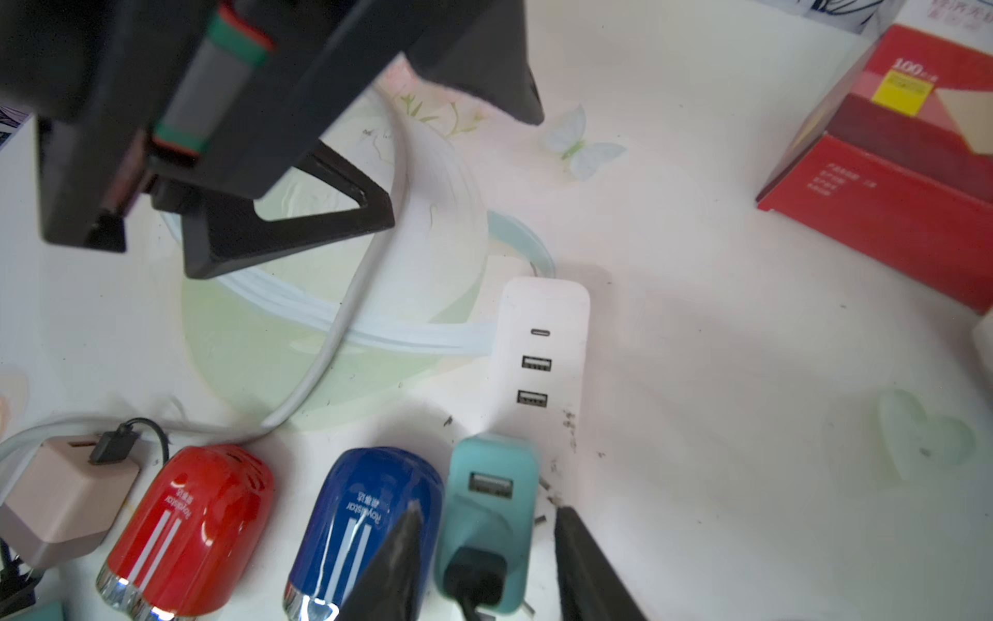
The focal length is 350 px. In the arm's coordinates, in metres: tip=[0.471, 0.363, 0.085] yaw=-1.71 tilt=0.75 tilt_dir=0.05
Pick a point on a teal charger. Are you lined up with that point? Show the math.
Teal charger: pixel (491, 490)
Going straight down, the gripper lands at: (490, 521)
Offset right in the picture ≈ 0.000 m
Offset up in the picture ≈ 0.007 m
Picture right, in the arm's axes = (cos(yaw), sin(yaw)) = (cos(-1.71), sin(-1.71)) = (-0.139, -0.990)
Picture up, in the arm's axes = (-sin(yaw), cos(yaw)) = (0.990, -0.139)
Move = offset right × picture right + offset up × picture up = 0.000 × (-0.139, -0.990) + 0.007 × (0.990, -0.139) = (0.007, -0.001) m
Goal = tip + move = (0.471, 0.363) + (0.007, -0.001) = (0.478, 0.362) m
Distance to move = √(0.007² + (-0.001)²) = 0.007 m
Lined up (within 0.02 m)? 0.007 < 0.02, so yes
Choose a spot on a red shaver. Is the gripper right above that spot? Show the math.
Red shaver: pixel (177, 559)
Going straight down, the gripper lands at: (490, 521)
Offset right in the picture ≈ -0.139 m
Offset up in the picture ≈ -0.029 m
Picture right, in the arm's axes = (cos(yaw), sin(yaw)) = (cos(-1.71), sin(-1.71)) = (-0.139, -0.990)
Picture up, in the arm's axes = (-sin(yaw), cos(yaw)) = (0.990, -0.139)
Move = offset right × picture right + offset up × picture up = -0.139 × (-0.139, -0.990) + (-0.029) × (0.990, -0.139) = (-0.009, 0.142) m
Goal = tip + move = (0.471, 0.363) + (-0.009, 0.142) = (0.462, 0.505) m
Distance to move = √((-0.009)² + 0.142²) = 0.142 m
Lined up (within 0.02 m)? 0.142 ≥ 0.02, so no
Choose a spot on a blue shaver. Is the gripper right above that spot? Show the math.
Blue shaver: pixel (377, 479)
Going straight down, the gripper lands at: (490, 521)
Offset right in the picture ≈ -0.054 m
Offset up in the picture ≈ 0.004 m
Picture right, in the arm's axes = (cos(yaw), sin(yaw)) = (cos(-1.71), sin(-1.71)) = (-0.139, -0.990)
Picture up, in the arm's axes = (-sin(yaw), cos(yaw)) = (0.990, -0.139)
Move = offset right × picture right + offset up × picture up = -0.054 × (-0.139, -0.990) + 0.004 × (0.990, -0.139) = (0.011, 0.053) m
Goal = tip + move = (0.471, 0.363) + (0.011, 0.053) = (0.482, 0.416) m
Distance to move = √(0.011² + 0.053²) = 0.054 m
Lined up (within 0.02 m)? 0.054 ≥ 0.02, so no
